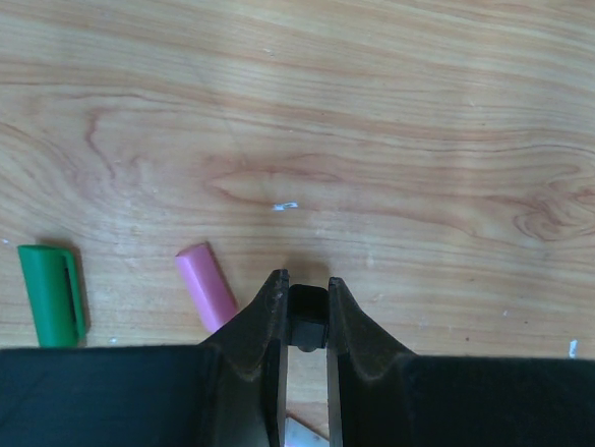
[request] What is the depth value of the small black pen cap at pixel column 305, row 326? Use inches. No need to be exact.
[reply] 5 in
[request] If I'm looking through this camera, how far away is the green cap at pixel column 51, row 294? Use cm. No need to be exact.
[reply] 13 cm
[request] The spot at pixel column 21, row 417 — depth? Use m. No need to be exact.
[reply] 0.03 m
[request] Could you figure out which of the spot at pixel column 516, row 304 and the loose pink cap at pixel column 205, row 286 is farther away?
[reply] the spot at pixel column 516, row 304
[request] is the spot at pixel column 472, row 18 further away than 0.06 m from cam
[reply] yes
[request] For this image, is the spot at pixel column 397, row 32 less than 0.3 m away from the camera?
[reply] yes
